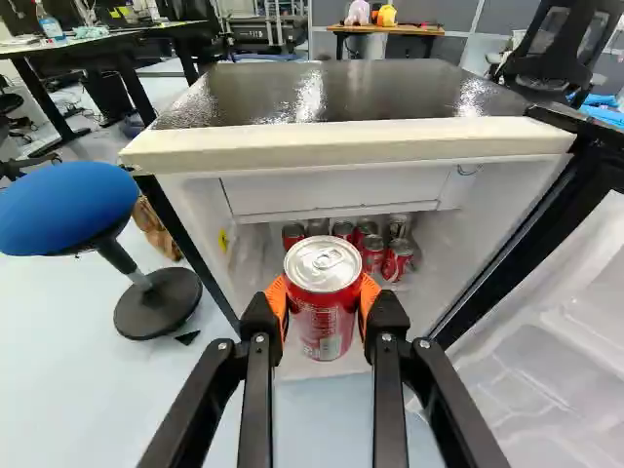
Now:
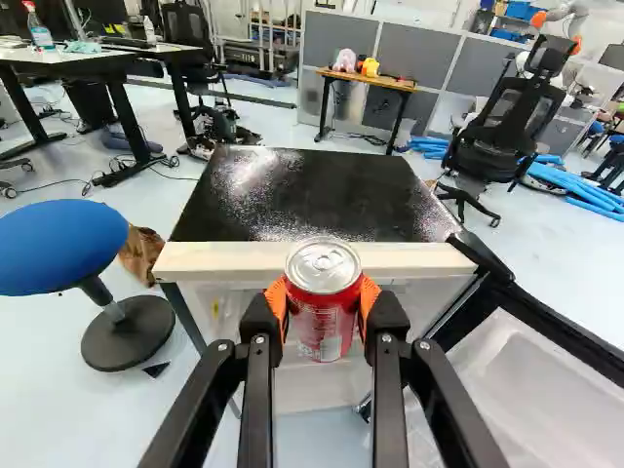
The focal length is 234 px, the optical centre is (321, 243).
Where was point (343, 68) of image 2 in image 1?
[356, 21]
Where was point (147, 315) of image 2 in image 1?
[175, 286]
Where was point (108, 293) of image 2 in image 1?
[130, 260]
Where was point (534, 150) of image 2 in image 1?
[589, 81]
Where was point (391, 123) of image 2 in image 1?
hidden
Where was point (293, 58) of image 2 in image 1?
[302, 26]
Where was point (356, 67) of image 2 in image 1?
[371, 18]
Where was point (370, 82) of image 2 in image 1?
[388, 31]
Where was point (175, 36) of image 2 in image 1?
[180, 16]
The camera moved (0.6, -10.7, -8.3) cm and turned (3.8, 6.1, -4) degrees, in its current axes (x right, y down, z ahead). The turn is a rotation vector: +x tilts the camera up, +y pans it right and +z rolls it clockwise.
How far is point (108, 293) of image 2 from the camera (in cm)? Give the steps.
Same point in image 1: (130, 260)
Lens distortion: small
With the camera's turn undone = (130, 260) rotated by (-3.8, -6.1, 4) degrees = (82, 262)
Disparity in y = 262 - 293 = -31 px
Pixels from centre = 262 - 243 = 19 px
Depth = (focal length * move down - pixels from centre * move ahead) / disparity = (234 * (-10.7) - 19 * (-8.3)) / (-31) = (-2503.8 - (-157.7)) / (-31) = -2346.1 / (-31) = 75.7 cm
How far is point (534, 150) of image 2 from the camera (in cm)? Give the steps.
Same point in image 1: (589, 81)
Lens distortion: too large to triangulate
Estimated depth ~ 152.7 cm
